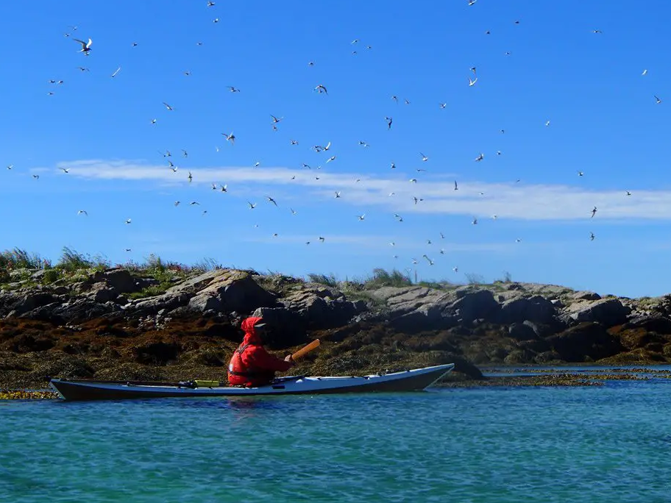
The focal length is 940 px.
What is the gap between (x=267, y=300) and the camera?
153 ft

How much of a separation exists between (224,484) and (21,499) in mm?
3377

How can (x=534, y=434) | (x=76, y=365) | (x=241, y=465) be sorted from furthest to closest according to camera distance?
(x=76, y=365)
(x=534, y=434)
(x=241, y=465)

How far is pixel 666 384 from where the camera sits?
35.1 metres

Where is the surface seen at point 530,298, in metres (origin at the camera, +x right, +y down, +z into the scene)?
(10.60, 2.54, 51.30)

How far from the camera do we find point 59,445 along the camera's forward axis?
2024 centimetres

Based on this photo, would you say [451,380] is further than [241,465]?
Yes

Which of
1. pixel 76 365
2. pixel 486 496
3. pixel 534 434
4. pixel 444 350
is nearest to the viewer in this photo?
pixel 486 496

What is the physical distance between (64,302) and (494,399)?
25106 millimetres

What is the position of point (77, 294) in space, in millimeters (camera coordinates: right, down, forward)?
(-12958, 2164, 47410)

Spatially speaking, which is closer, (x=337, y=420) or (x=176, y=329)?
(x=337, y=420)

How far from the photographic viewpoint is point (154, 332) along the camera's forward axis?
41559 millimetres

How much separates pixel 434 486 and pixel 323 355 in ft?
71.3

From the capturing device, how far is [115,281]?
4879 cm

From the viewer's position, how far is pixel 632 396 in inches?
1208

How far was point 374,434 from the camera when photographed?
22055 millimetres

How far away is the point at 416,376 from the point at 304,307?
14.7 meters

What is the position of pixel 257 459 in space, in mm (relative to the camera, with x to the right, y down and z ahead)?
(-1576, 4196, 18996)

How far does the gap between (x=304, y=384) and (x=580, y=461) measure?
1202 cm

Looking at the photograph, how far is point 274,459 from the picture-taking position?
1900cm

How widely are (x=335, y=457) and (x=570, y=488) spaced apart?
503 cm

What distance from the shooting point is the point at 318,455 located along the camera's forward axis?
19.4m

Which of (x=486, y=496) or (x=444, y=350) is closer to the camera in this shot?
(x=486, y=496)
